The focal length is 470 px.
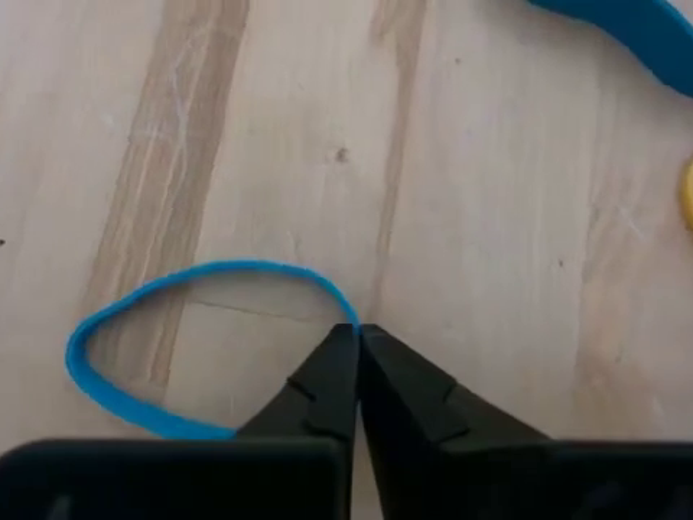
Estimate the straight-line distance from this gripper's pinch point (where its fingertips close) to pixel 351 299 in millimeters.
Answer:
11

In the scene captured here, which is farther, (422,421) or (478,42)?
(478,42)

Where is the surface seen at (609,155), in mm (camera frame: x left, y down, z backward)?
(-64, -26, -120)

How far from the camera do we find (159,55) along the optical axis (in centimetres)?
12.6

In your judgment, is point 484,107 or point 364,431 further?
point 484,107

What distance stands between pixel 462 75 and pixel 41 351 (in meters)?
0.129

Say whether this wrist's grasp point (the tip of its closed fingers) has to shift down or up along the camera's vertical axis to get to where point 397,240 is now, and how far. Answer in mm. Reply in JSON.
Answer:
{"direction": "up", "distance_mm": 24}

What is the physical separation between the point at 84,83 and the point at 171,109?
27 millimetres

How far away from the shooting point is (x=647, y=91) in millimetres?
123

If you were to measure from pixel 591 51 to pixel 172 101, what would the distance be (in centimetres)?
11.0

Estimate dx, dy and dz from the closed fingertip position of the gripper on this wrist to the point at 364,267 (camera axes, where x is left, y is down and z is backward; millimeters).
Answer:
(-3, -17, -6)

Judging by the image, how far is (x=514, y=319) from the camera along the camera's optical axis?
11.4cm

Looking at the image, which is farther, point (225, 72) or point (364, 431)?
point (225, 72)

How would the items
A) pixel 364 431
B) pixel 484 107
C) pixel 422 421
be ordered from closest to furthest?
pixel 422 421 → pixel 364 431 → pixel 484 107

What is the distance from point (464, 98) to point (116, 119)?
0.306 ft

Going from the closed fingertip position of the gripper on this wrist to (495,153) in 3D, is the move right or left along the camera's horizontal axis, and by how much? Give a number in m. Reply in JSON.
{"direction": "right", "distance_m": 0.036}

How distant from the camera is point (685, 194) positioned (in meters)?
0.118

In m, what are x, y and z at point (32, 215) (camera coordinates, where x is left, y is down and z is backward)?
(0.084, -0.012, -0.118)

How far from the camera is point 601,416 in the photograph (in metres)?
0.110

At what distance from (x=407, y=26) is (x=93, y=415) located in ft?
0.421

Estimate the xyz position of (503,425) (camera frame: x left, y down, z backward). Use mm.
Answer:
(-21, 22, -63)

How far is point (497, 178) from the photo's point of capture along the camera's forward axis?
0.392 feet

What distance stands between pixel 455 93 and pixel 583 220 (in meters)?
0.045

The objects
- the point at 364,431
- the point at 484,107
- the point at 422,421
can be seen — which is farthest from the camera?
the point at 484,107

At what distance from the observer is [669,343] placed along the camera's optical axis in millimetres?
112

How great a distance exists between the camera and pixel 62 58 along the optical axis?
12.7 centimetres

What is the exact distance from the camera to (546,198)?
0.118 metres
